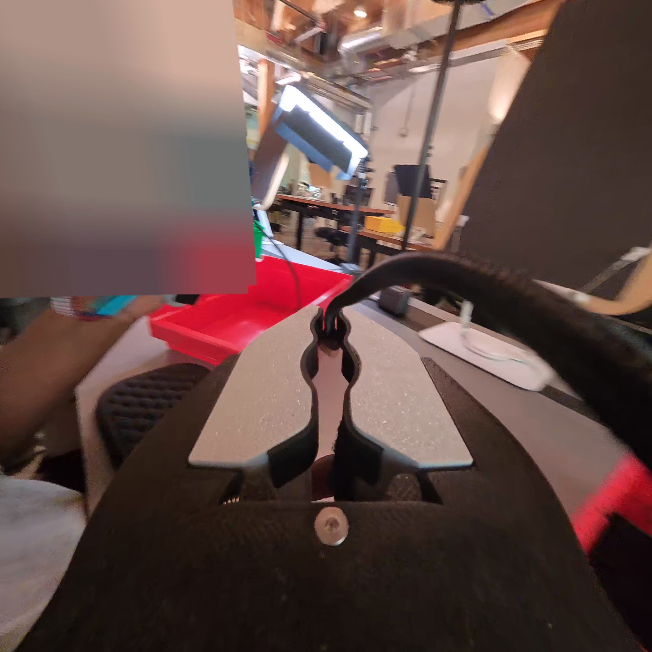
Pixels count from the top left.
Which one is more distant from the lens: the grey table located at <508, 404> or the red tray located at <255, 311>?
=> red tray
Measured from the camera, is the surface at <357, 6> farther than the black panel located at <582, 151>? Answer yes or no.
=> yes
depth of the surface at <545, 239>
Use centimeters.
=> 45.7
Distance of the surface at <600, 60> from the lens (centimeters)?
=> 43.1
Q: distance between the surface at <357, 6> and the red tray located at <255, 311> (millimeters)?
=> 5439
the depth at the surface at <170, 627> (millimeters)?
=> 39
